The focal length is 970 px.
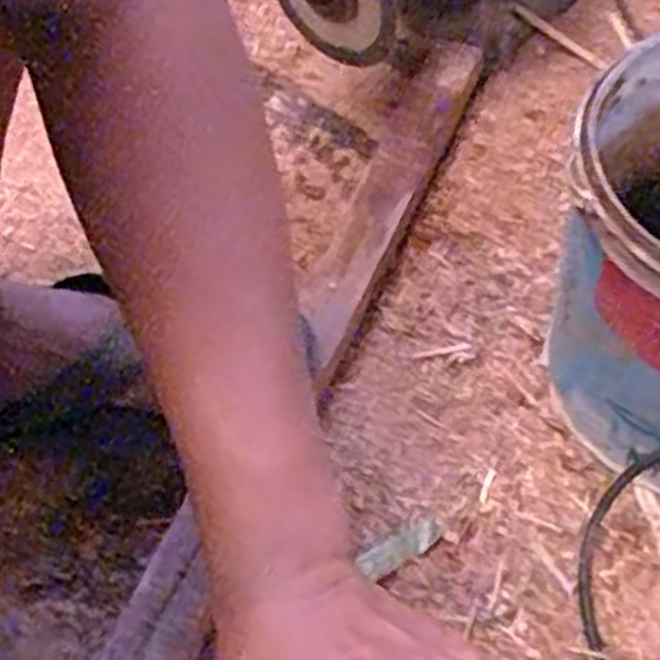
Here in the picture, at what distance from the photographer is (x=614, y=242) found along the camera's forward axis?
1.379 feet

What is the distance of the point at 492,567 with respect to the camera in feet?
1.729

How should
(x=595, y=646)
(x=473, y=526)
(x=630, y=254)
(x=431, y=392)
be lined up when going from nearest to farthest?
(x=630, y=254) → (x=595, y=646) → (x=473, y=526) → (x=431, y=392)

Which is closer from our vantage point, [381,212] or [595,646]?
[595,646]

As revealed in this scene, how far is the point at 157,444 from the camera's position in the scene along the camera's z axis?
1.845 feet

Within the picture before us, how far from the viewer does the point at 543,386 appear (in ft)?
1.912

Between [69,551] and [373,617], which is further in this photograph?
[69,551]

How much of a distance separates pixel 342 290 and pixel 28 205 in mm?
249

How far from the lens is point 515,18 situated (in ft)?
2.569

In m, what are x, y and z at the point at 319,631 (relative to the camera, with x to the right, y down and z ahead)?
(-0.003, 0.101, 0.332)

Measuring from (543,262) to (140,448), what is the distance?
286mm

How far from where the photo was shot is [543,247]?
0.651 m

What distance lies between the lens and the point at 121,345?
562mm

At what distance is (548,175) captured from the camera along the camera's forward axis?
680 mm

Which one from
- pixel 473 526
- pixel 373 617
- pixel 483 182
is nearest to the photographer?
pixel 373 617

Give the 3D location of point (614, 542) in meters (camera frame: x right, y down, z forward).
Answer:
(0.153, 0.113, 0.519)

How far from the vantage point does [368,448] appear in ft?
1.923

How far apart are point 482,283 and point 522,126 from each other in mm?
156

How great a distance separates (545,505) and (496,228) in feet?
0.695

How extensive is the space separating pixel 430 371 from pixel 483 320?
0.157 feet

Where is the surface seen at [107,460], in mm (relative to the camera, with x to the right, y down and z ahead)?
(-126, 74, 562)

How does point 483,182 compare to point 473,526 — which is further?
point 483,182

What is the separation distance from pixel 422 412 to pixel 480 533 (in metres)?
0.086
